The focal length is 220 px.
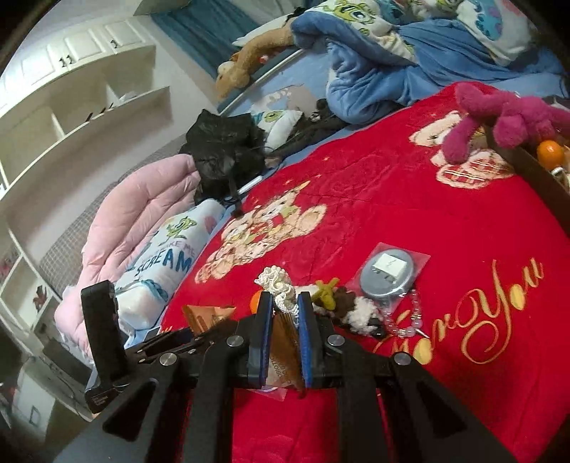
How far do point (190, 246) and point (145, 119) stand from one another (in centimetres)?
142.3

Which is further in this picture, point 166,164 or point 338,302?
point 166,164

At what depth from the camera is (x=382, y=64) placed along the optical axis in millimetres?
536

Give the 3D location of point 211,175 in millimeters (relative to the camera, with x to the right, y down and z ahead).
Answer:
(-346, -317, 975)

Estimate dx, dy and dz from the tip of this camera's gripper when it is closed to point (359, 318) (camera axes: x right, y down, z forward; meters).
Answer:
(0.059, 0.024, 0.029)

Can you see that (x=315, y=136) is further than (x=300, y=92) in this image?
No

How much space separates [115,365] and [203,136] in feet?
4.119

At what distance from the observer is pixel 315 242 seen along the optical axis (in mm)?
322

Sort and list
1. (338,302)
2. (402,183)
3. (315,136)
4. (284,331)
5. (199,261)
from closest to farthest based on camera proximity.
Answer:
1. (284,331)
2. (338,302)
3. (402,183)
4. (199,261)
5. (315,136)

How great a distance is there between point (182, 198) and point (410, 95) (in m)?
1.172

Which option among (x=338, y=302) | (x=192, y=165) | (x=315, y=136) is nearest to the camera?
(x=338, y=302)

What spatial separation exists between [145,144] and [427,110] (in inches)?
67.86

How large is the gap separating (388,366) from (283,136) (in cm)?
123.6

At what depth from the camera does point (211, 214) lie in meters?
0.829

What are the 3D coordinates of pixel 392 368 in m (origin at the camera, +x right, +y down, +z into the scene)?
(0.038, 0.045, 0.061)

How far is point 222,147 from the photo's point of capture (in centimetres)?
101.4

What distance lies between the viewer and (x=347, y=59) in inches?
21.54

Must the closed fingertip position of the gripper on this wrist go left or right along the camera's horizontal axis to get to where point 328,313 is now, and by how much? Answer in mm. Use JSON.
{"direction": "right", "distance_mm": 37}

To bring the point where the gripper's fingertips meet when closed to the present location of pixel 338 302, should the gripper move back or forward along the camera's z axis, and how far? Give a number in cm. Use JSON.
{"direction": "forward", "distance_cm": 4.0}

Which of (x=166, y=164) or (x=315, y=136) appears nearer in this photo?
(x=315, y=136)

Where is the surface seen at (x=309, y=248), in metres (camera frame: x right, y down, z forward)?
(0.037, 0.010, 0.317)

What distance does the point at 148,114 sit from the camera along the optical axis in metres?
1.321

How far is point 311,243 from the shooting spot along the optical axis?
0.324 meters

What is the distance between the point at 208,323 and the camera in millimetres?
188

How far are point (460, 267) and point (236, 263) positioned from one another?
0.371 metres

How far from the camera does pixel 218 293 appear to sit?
0.379 metres

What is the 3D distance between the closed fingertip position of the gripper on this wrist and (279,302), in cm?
0.8
